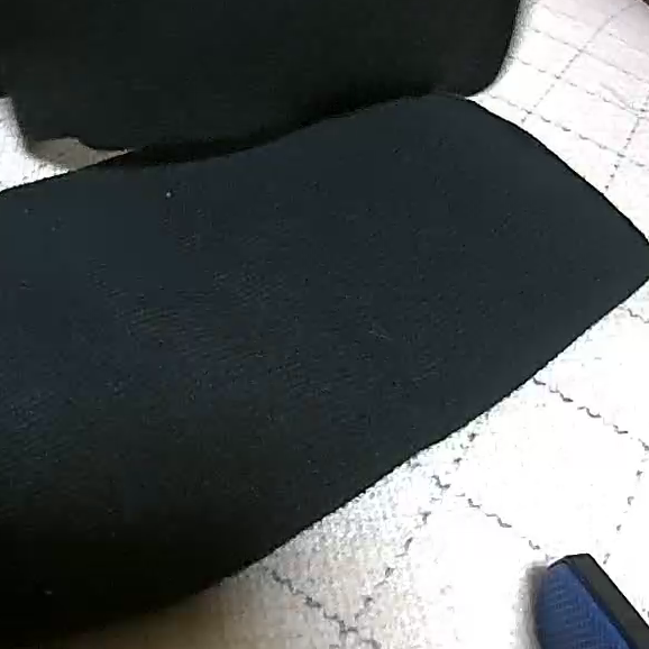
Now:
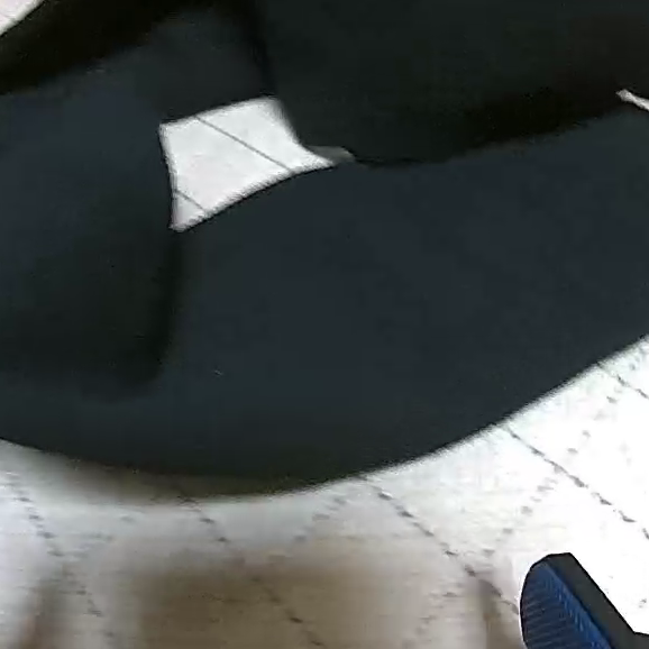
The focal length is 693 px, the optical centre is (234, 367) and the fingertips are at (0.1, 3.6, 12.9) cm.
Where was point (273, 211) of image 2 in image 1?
out of view
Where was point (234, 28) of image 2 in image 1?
out of view
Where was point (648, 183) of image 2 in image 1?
[483, 189]
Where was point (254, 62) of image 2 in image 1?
out of view
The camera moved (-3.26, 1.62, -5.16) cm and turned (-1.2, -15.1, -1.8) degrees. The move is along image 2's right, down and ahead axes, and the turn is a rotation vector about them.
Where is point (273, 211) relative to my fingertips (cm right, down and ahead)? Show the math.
Same point in image 1: out of view, so can't triangulate
Estimated depth ≈ 20.8 cm
Right of the camera = (x - centre x) · depth / focal length = (273 - 234) · 20.8 / 693 = 1.2 cm
Down from the camera = (y - centre y) · depth / focal length = (211 - 367) · 20.8 / 693 = -4.7 cm
Offset = (right, down, depth) - fingertips = (1.2, -4.7, 20.8) - (0.1, 3.6, 12.9) = (1.1, -8.3, 7.9) cm
Between the fingers? no
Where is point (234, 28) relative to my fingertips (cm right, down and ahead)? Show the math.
Same point in image 1: out of view, so can't triangulate
Estimated depth ≈ 25.9 cm
Right of the camera ≈ 0.0 cm
Down from the camera ≈ -13.8 cm
Offset = (right, down, depth) - fingertips = (0.0, -13.8, 25.9) - (0.1, 3.6, 12.9) = (-0.1, -17.4, 13.0) cm
Between the fingers? no
